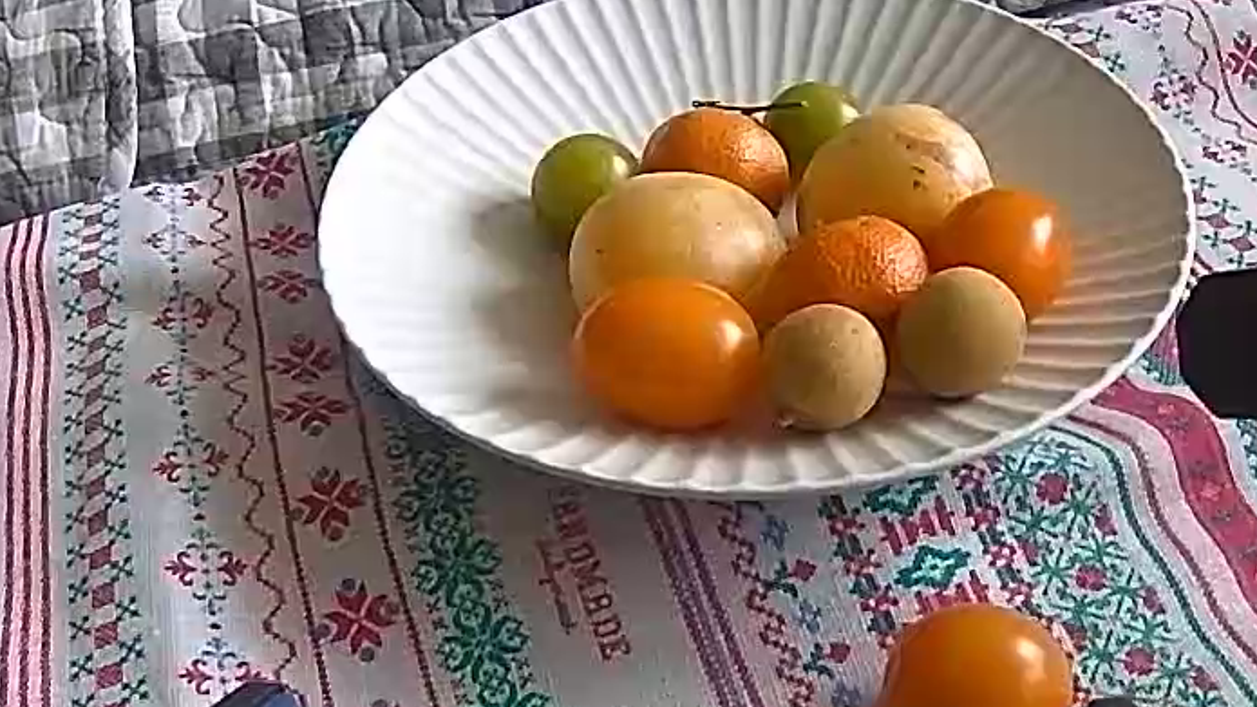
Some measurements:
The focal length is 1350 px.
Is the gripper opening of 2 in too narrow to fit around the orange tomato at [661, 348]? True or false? False
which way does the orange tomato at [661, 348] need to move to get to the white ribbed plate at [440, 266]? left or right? Left
